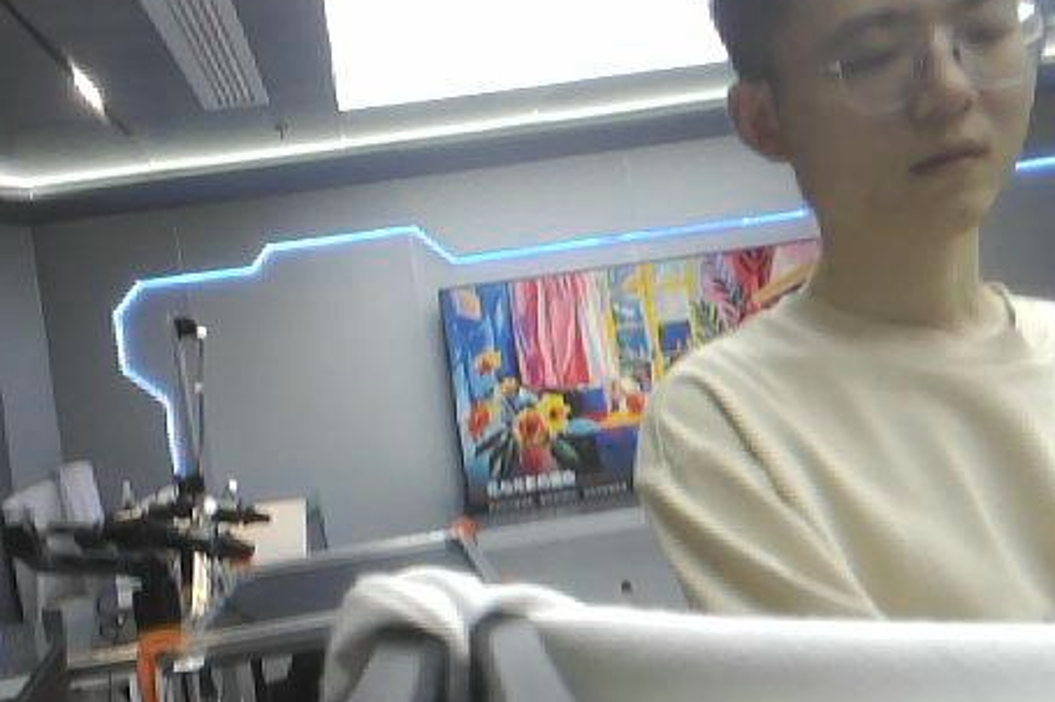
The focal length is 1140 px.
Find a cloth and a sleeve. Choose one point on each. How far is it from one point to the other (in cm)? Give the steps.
Cloth: pixel (842, 462), depth ≈ 73.6 cm
Sleeve: pixel (745, 552), depth ≈ 68.4 cm
Offset in the image plane ≈ 9.1 cm
Depth offset = 73.6 - 68.4 = 5.2 cm
Total distance = √(offset in the image plane² + depth offset²) = √(9.1² + 5.2²) = 10.5 cm
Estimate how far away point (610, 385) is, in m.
5.328
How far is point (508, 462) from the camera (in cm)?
522.6
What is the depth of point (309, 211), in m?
5.134
